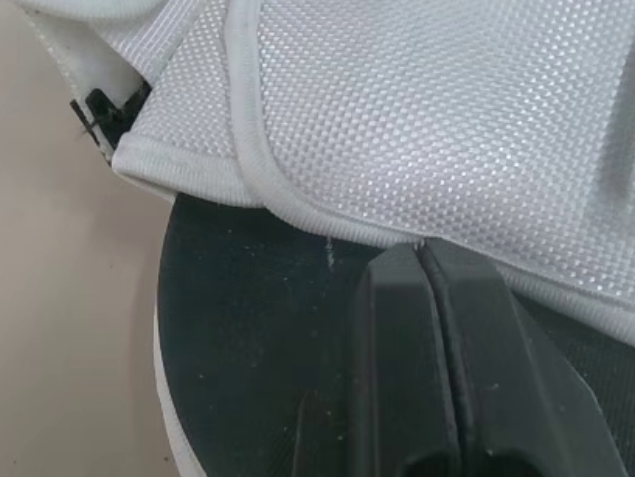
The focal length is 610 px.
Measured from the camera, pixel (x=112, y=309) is 127mm away.
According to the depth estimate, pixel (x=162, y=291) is 107mm from the camera.
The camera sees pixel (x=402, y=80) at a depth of 106mm.
